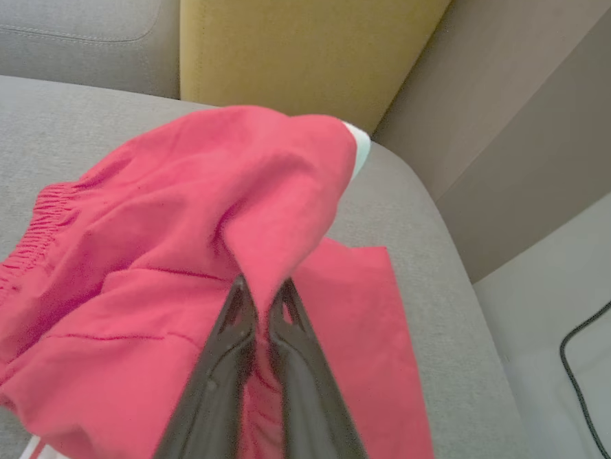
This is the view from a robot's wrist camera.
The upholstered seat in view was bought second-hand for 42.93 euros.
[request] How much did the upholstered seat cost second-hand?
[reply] The upholstered seat cost 42.93 euros second-hand.
[request] what depth is the yellow backrest at (313, 43) at
In m, please. Reply in plain English.
[reply] The yellow backrest at (313, 43) is at a depth of 0.413m.
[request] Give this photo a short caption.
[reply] Gripper lifting clothing off a sofa
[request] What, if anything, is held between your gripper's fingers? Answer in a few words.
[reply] A pinkish-red piece of fabric
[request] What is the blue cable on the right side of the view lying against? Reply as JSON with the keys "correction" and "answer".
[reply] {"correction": "The cable is black, not blue.", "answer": "a pale surface"}
